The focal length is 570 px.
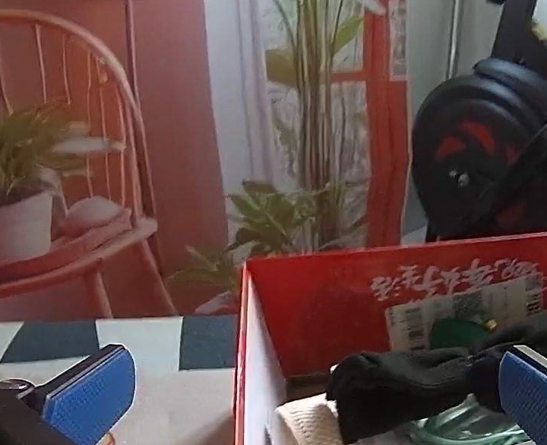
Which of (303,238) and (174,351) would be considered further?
(303,238)

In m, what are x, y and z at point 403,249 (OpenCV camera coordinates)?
(0.095, 0.020, 0.412)

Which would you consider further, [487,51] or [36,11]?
[487,51]

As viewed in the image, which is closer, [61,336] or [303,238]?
[61,336]

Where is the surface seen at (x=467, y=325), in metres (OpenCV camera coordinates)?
(0.146, 0.079, 0.408)

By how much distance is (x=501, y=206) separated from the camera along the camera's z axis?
3.906ft

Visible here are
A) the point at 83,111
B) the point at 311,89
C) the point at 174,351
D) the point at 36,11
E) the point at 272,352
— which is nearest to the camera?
the point at 272,352

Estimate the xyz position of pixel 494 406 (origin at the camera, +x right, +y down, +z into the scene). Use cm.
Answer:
(12.2, 10.3, 28.8)

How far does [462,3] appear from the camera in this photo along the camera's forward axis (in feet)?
4.54

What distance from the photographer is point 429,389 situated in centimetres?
27.9

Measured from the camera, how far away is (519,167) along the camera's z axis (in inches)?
43.15

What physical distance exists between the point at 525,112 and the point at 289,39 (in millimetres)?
539

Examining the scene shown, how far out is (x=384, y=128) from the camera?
99.8 cm

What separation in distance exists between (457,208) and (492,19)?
0.51 m

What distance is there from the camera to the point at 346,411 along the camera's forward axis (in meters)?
0.29

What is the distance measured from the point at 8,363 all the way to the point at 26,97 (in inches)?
13.37

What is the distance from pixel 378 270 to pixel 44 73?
50.3cm

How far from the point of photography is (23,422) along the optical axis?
0.08m

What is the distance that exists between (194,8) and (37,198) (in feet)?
1.10

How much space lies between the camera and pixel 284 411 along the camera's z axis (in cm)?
31.7

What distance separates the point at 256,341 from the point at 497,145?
94.5 centimetres

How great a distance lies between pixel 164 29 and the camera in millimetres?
734

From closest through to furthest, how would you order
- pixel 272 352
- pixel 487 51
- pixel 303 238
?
pixel 272 352
pixel 303 238
pixel 487 51
